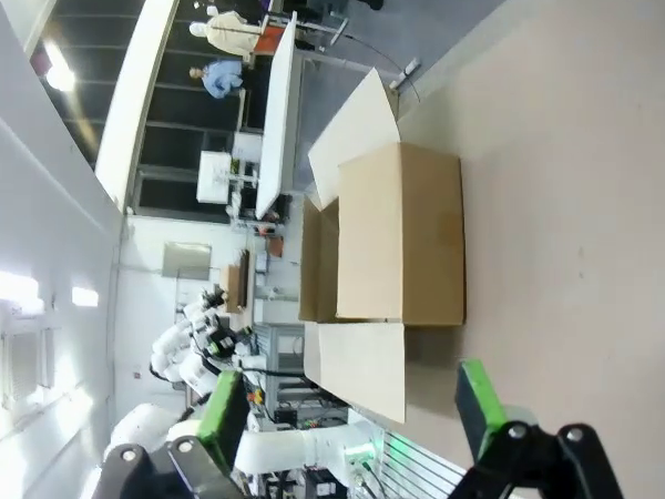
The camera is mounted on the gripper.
Now find how far the surface at <483, 415> is from the surface at <288, 125>. [feet]
Just about 6.3 feet.

what is the distance from camera to the surface at <288, 125> minus the distance to the surface at <500, 296>
[feet]
Looks like 4.7 feet.

How far into the scene is the surface at <122, 230>, counting from the camera (feet)?
I'd estimate 16.6 feet.

does the surface at <500, 197> exceed 3 feet in distance from the camera
(yes/no)
No

